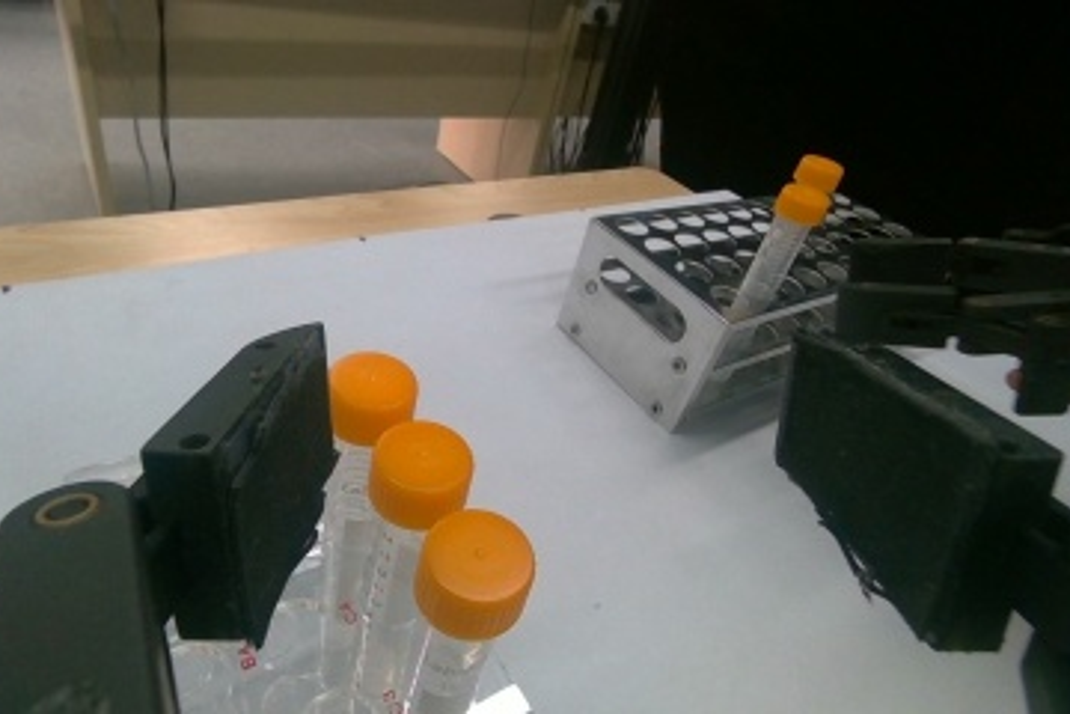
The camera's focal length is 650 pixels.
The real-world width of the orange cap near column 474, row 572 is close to 0.8 inches.
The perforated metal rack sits 12.9 inches from the camera.
